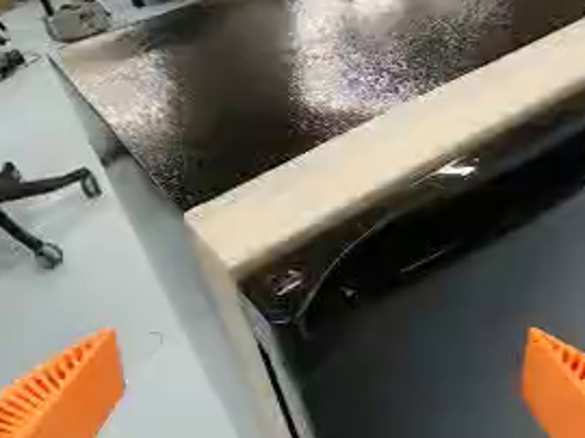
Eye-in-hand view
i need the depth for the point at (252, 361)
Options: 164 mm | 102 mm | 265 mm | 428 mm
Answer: 265 mm
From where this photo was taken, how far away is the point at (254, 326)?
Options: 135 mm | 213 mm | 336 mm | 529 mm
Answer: 213 mm
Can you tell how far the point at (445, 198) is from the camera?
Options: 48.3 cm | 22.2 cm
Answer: 22.2 cm
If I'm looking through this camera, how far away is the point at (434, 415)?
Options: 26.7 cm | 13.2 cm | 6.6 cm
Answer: 26.7 cm
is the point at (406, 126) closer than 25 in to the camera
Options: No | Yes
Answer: Yes
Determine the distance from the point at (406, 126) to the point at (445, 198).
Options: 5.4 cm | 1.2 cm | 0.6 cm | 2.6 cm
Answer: 5.4 cm
